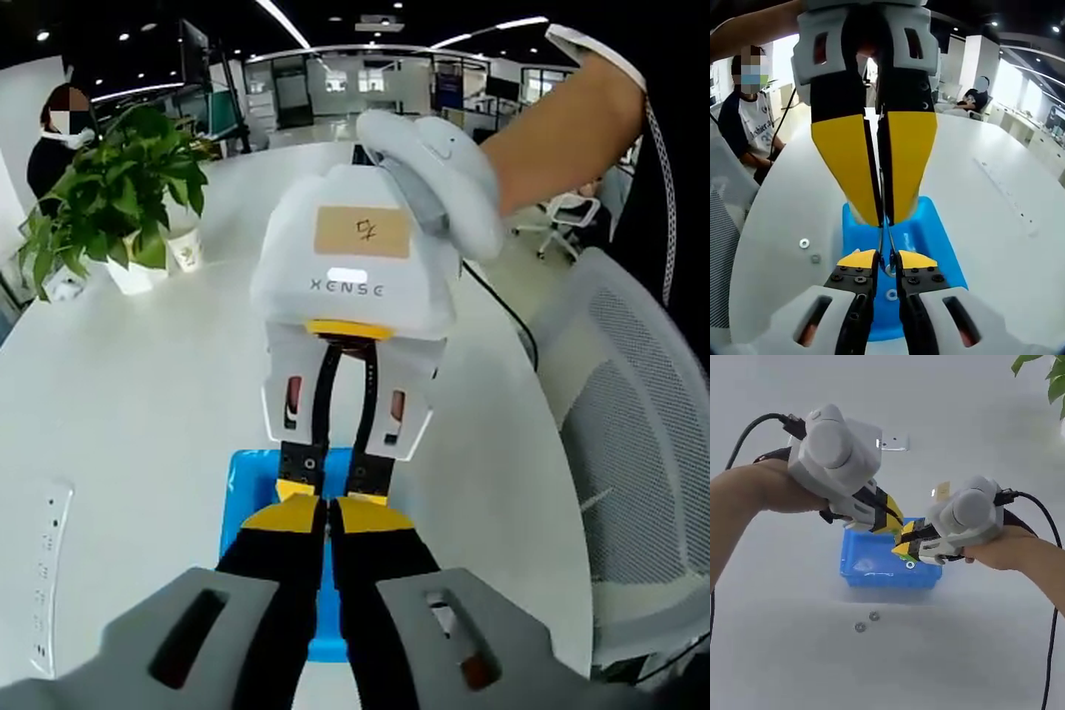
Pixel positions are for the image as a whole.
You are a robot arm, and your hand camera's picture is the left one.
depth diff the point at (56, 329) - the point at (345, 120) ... -158.5 in
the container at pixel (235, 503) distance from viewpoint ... 8.4 in
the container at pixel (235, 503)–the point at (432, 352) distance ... 7.4 in
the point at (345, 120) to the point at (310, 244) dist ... 238.6 in
